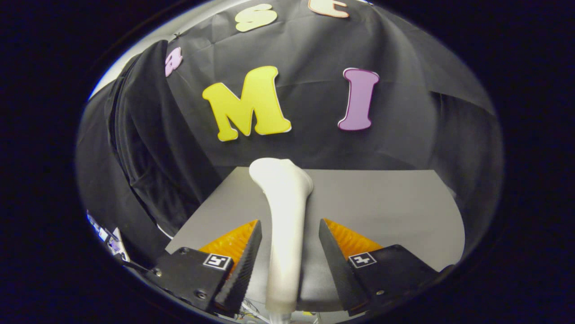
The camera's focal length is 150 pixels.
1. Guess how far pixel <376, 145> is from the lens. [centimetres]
58.1 centimetres
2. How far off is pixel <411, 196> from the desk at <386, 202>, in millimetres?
59 millimetres
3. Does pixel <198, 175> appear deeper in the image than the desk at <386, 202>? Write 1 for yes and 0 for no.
1
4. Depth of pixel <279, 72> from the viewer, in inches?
17.7 inches
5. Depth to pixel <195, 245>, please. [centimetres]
15.4 centimetres
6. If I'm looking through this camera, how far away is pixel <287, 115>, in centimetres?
57.1 centimetres
